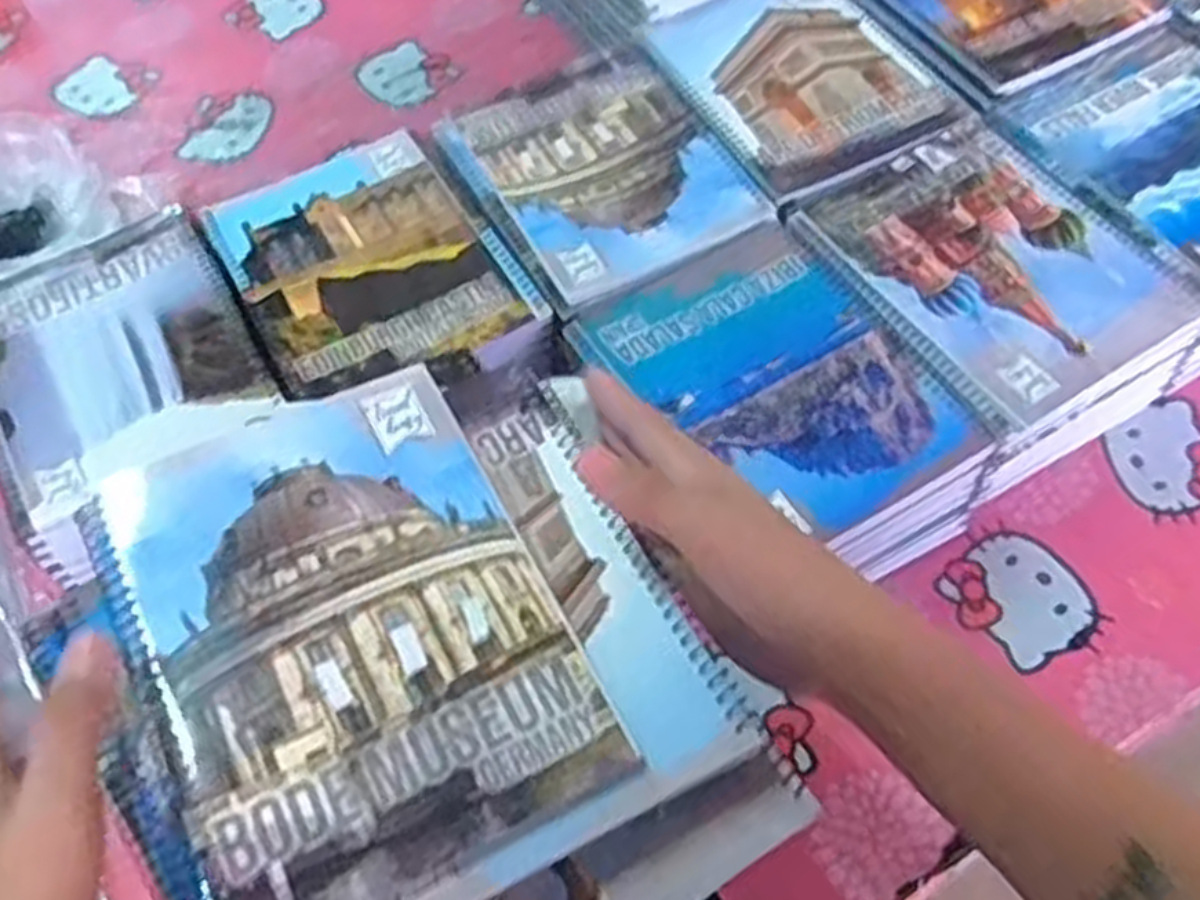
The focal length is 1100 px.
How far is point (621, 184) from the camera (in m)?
0.711
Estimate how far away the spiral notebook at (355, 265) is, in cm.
68.1
